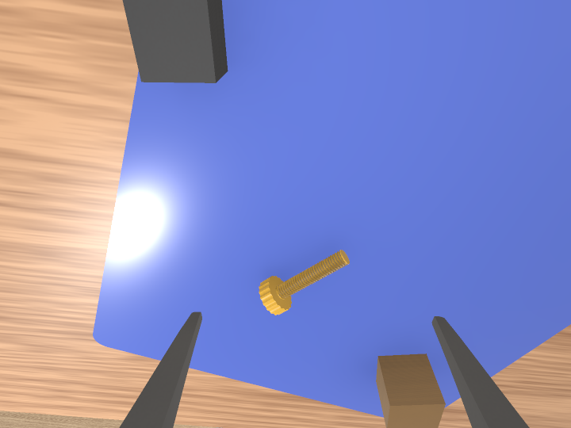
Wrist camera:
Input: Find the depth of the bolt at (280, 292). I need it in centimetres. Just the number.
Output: 16.0
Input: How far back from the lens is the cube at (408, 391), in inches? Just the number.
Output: 7.4
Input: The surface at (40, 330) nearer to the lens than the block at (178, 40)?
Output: no
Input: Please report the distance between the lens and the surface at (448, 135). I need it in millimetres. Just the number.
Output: 126
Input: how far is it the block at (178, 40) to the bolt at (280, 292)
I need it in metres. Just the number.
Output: 0.117
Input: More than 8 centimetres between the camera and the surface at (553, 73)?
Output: yes
